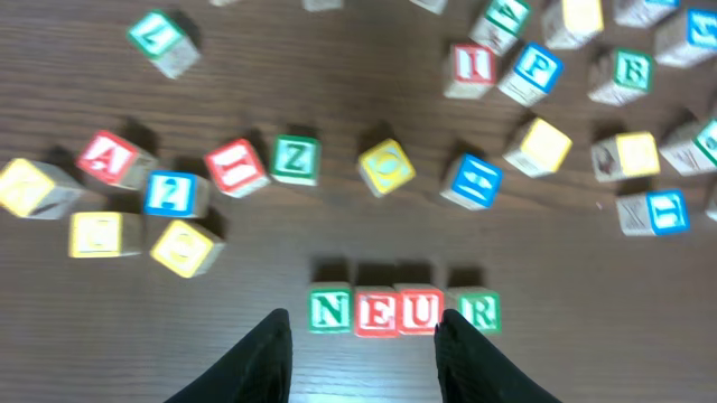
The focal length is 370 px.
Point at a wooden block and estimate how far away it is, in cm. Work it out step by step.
Position in the image: (536, 152)
Edge pixels: (524, 173), (553, 126)
Apparent size = sqrt((553 - 524)^2 + (173 - 126)^2) = 55 px
True size: about 4.0 cm
Distance from the camera = focal length * true size / apparent size = 370 * 4.0 / 55 = 26.9 cm
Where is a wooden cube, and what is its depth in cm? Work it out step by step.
Position in the image: (113, 160)
Edge pixels: (105, 183), (128, 142)
Apparent size = sqrt((128 - 105)^2 + (183 - 142)^2) = 47 px
True size: about 3.2 cm
Distance from the camera = focal length * true size / apparent size = 370 * 3.2 / 47 = 25.2 cm
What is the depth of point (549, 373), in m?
0.286
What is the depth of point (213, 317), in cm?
27.0
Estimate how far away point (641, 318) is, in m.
0.295
